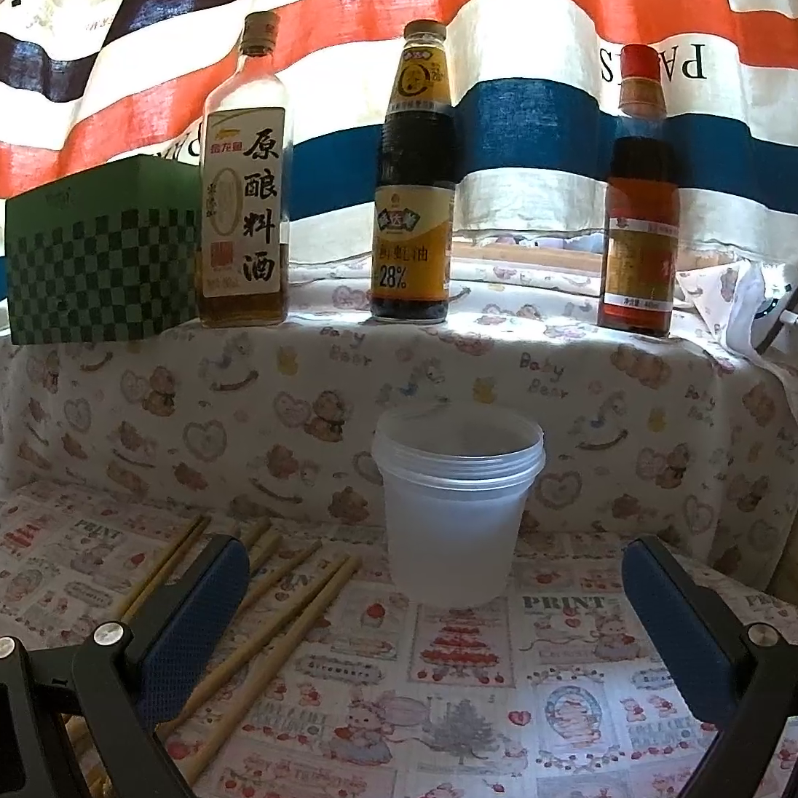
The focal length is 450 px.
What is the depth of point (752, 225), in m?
0.270
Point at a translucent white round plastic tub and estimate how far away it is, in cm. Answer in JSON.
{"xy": [459, 468], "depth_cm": 20.9}
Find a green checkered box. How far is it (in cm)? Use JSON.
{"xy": [100, 247], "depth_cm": 23.3}
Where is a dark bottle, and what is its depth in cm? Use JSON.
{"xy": [419, 143], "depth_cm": 27.6}
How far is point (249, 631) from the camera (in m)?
0.211
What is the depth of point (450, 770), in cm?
14.2
